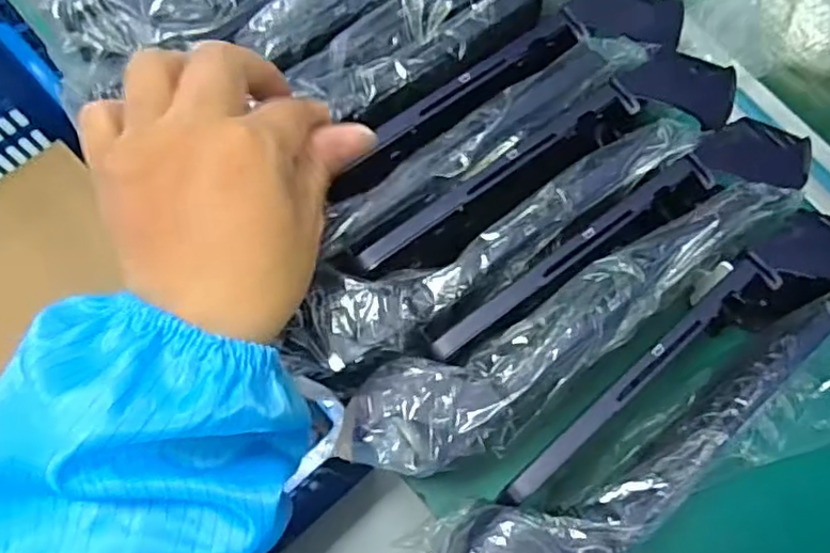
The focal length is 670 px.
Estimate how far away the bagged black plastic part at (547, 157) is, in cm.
32.7
